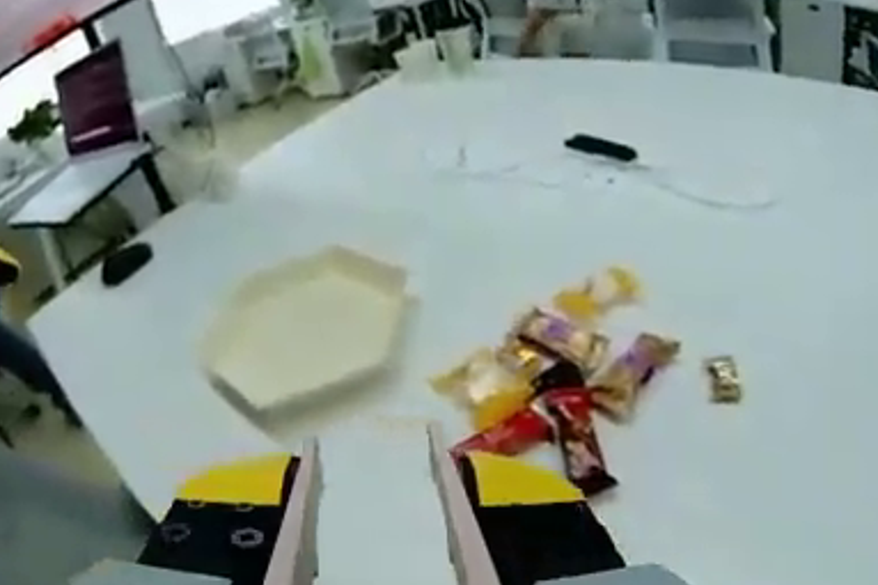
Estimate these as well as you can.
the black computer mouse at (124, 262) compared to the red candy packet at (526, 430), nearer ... the red candy packet
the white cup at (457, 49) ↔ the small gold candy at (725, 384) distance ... 37.2 inches
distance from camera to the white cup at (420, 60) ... 46.4 inches
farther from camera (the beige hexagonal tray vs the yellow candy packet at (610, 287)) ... the beige hexagonal tray
